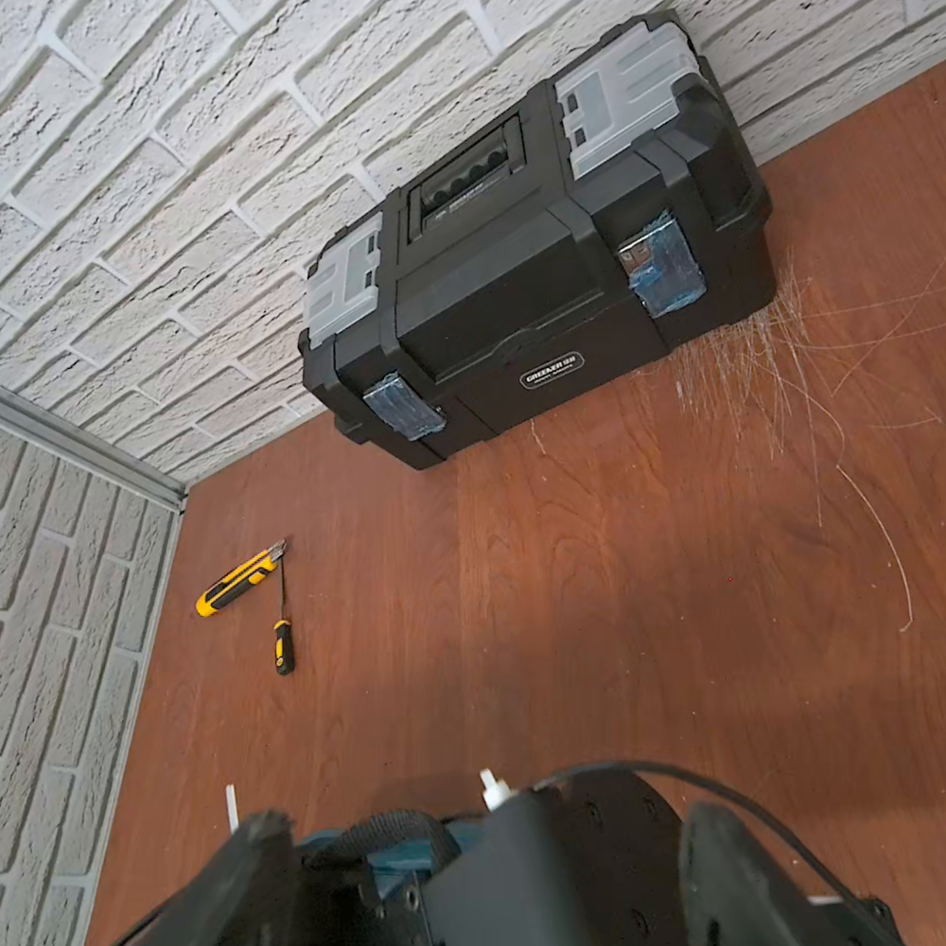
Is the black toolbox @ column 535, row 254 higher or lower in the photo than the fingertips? Higher
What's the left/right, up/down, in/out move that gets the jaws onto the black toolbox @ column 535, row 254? Right: 25 mm / up: 22 mm / forward: 430 mm
